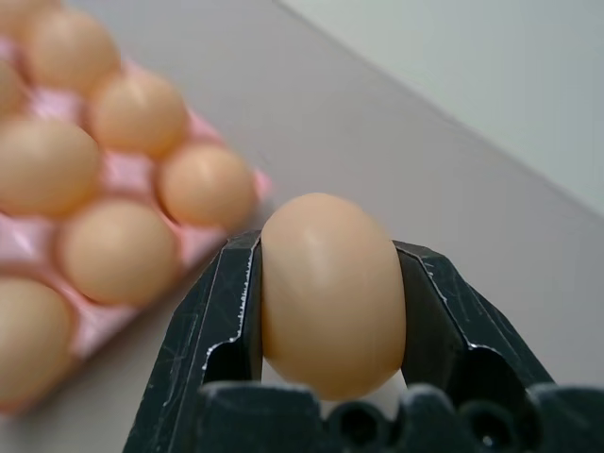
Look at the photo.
**Question:** What is the distance between pixel (282, 356) and pixel (350, 289), measured point to point?
(A) 20 mm (B) 163 mm (C) 40 mm (D) 81 mm
**Answer:** A

**Question:** pixel (214, 240) or pixel (282, 356) nearer to camera
(A) pixel (214, 240) (B) pixel (282, 356)
**Answer:** B

**Question:** Work out how far the loose egg at (329, 293) is from the camera's viewpoint.
(A) 136 mm (B) 22 mm (C) 74 mm (D) 40 mm
**Answer:** C

**Question:** Is the camera more than 160 mm away from pixel (181, 324)?
(A) Yes (B) No
**Answer:** B

**Question:** Estimate the real-world distance between the loose egg at (329, 293) and pixel (237, 281).
**Answer:** 18 mm

**Question:** how far away is pixel (342, 257) from the camera in this shot
(A) 158 mm (B) 77 mm
**Answer:** B

**Question:** Please tell me the depth of pixel (237, 281) as seen from the camera.
(A) 22 mm (B) 12 mm (C) 39 mm (D) 69 mm
**Answer:** D

**Question:** What's the depth to pixel (281, 243)?
(A) 118 mm (B) 81 mm
**Answer:** B

